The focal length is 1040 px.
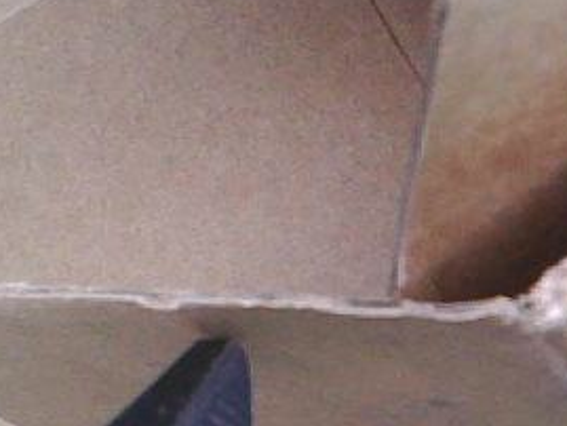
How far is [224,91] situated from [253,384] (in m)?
0.236

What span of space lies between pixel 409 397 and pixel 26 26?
1.062 feet

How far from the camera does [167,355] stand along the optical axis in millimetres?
136

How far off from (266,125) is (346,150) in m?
0.033

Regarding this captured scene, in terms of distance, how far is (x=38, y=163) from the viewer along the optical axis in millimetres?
387

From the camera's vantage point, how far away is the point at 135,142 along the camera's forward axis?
37.3 centimetres

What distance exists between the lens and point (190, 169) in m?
0.358

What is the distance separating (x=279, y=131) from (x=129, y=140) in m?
0.057

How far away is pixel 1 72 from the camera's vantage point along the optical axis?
0.414m

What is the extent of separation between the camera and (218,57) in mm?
373

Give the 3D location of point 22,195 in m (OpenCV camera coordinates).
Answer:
(-0.091, -0.007, 0.384)

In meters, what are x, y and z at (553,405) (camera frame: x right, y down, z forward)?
(0.033, 0.024, 0.126)

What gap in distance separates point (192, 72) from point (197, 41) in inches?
0.52

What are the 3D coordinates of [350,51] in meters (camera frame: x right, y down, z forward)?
(0.023, -0.055, 0.351)

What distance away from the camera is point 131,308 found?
12.4cm

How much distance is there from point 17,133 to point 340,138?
128 millimetres

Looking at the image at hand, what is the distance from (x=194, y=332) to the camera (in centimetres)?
12.6

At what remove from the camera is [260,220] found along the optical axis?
1.110 ft
